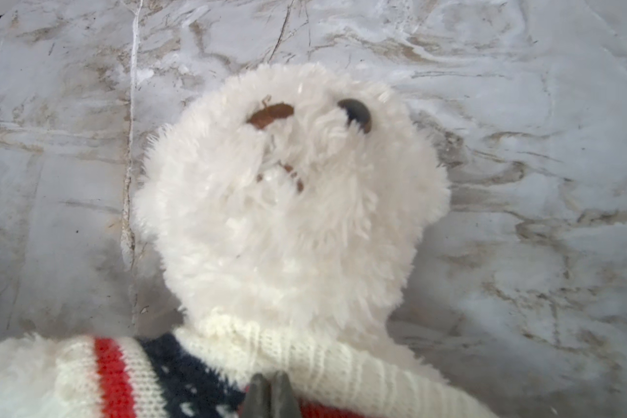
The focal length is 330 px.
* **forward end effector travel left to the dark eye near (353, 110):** 6.5 centimeters
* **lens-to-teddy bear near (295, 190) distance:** 11.1 centimeters
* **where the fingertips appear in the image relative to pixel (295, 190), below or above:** below
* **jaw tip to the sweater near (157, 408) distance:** 3.0 centimeters
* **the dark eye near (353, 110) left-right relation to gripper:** right
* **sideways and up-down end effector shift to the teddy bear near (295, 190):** right by 1.0 centimeters and up by 4.1 centimeters
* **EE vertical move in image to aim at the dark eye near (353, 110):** up
